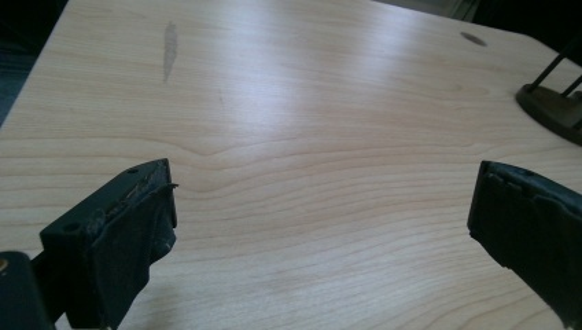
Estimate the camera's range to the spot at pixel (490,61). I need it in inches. About 17.2 inches.
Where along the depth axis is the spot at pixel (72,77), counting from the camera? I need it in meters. About 0.176 meters.
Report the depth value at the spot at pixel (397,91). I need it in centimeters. About 28.0 centimeters.
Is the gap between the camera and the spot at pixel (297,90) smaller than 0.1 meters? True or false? False.
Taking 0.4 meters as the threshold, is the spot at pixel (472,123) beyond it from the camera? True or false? False.
